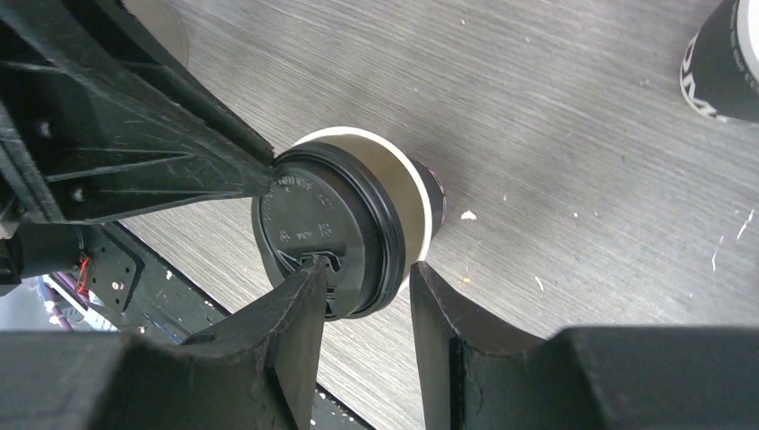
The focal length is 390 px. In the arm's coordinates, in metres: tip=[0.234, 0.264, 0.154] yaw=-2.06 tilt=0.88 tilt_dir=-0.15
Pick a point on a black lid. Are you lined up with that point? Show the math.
Black lid: at (325, 214)
Going straight down, the gripper lands at: (383, 259)
Gap right in the image: about -0.025 m
Gap up in the image: about 0.019 m
Image right, in the arm's axes = (cos(yaw), sin(yaw)) = (cos(-2.06), sin(-2.06)) = (-0.470, -0.883)
Image up, in the arm's axes = (-sin(yaw), cos(yaw)) = (0.883, -0.470)
Move = gap right * image right + gap up * image up = -0.025 * (-0.470, -0.883) + 0.019 * (0.883, -0.470) = (0.029, 0.013) m
Goal = tip + move = (0.234, 0.264) + (0.029, 0.013) = (0.263, 0.277) m
Length of the move = sqrt(0.029^2 + 0.013^2) = 0.032 m
Lined up (within 0.02 m)? 0.032 >= 0.02, so no
